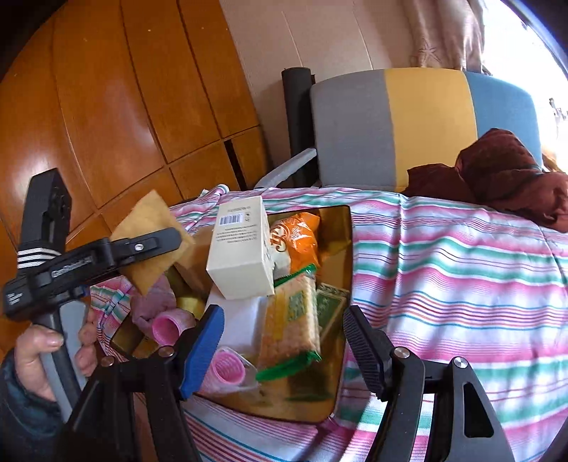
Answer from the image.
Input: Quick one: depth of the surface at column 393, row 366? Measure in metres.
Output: 0.070 metres.
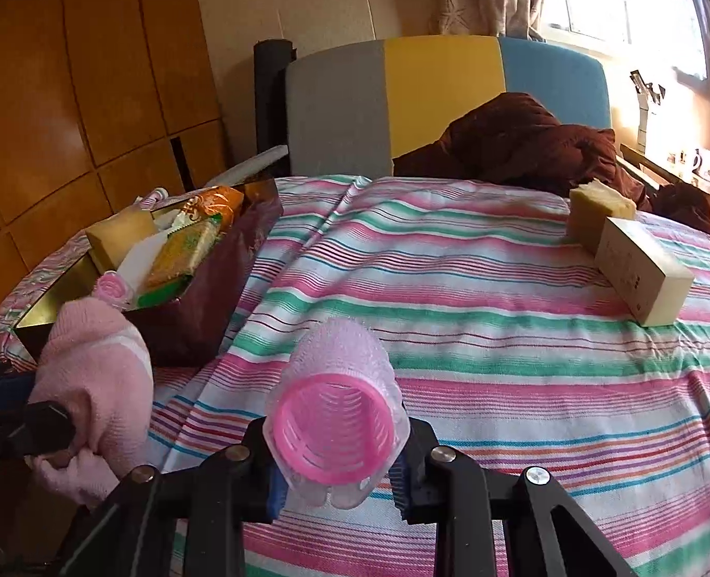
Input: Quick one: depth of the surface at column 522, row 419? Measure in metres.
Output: 0.143 metres.
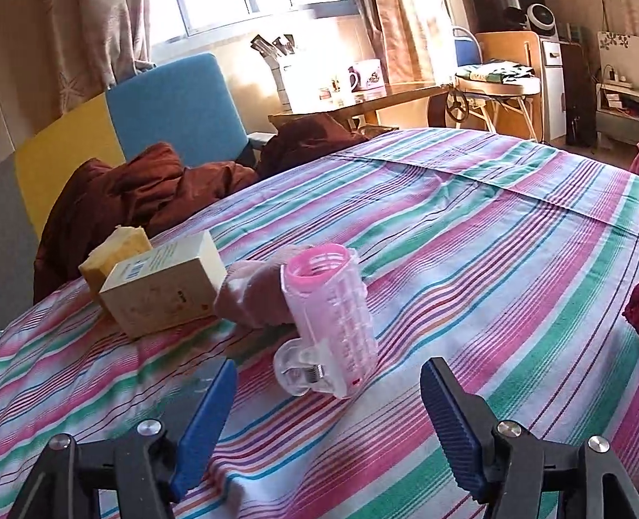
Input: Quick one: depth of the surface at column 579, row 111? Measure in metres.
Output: 1.584 metres.
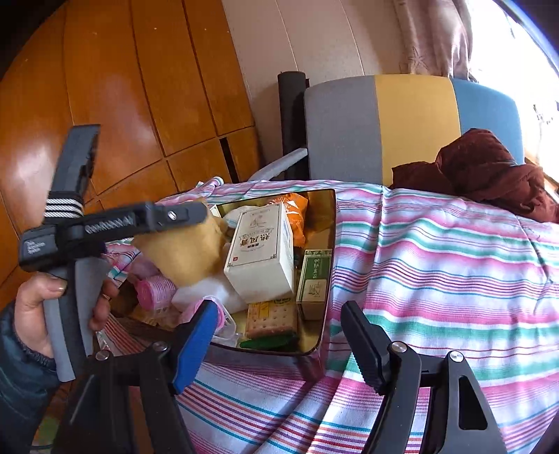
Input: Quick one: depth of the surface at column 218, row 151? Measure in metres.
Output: 1.150 metres.
